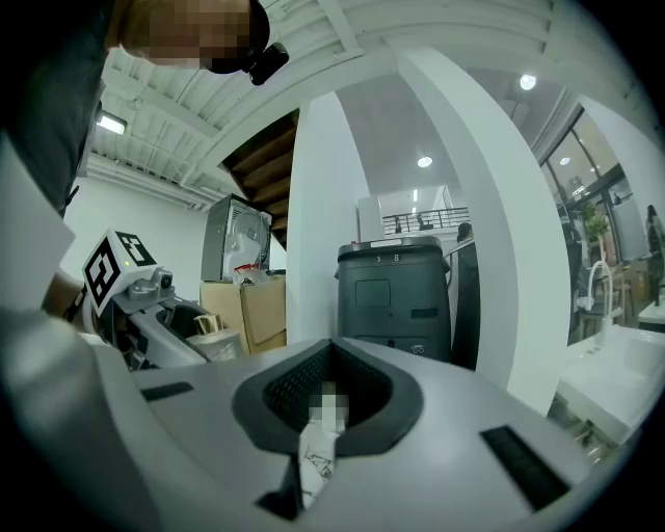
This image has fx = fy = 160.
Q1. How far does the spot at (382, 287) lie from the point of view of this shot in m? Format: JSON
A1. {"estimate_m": 0.68}

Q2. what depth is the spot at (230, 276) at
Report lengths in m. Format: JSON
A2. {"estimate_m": 1.24}

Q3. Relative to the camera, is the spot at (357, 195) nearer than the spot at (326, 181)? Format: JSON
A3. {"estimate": false}

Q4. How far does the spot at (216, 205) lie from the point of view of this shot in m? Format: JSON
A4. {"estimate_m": 1.42}

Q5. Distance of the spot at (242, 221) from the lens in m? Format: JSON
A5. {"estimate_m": 1.42}

